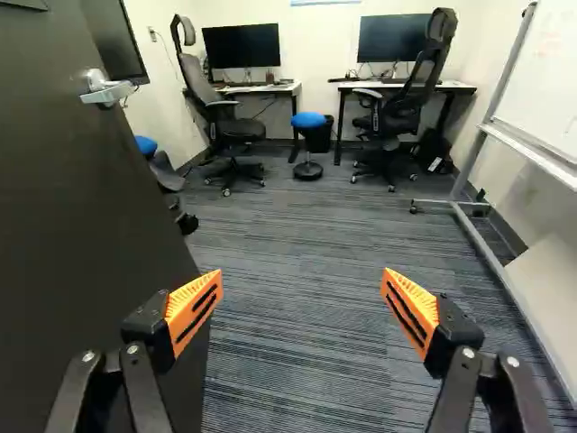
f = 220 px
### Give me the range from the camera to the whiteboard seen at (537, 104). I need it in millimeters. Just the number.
947

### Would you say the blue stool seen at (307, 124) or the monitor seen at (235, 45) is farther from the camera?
monitor

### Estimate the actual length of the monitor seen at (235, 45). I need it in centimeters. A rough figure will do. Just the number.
79

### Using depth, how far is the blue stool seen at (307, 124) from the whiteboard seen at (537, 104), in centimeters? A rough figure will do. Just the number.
140

